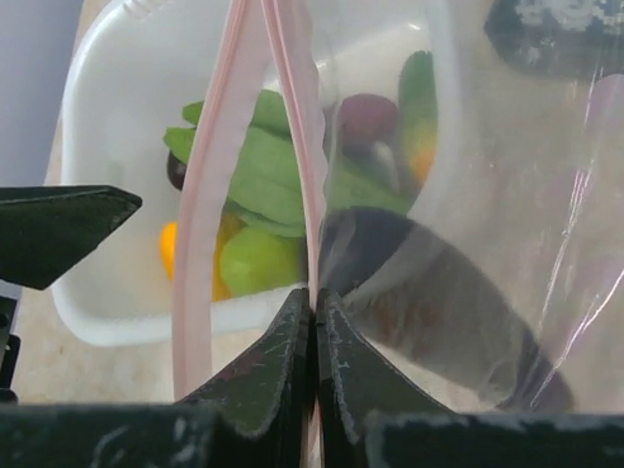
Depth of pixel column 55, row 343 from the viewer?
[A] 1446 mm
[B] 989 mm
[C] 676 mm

C

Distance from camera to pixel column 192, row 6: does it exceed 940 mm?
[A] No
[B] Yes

A

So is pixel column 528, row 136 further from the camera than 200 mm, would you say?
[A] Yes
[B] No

A

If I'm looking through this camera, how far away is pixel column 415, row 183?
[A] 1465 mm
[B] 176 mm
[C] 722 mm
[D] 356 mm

D

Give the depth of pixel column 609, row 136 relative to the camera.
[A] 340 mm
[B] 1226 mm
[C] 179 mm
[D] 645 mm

A

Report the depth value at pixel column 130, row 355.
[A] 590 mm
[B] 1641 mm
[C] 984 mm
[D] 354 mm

A

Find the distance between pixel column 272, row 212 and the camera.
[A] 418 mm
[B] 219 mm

A

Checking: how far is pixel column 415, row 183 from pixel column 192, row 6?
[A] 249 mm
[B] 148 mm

A

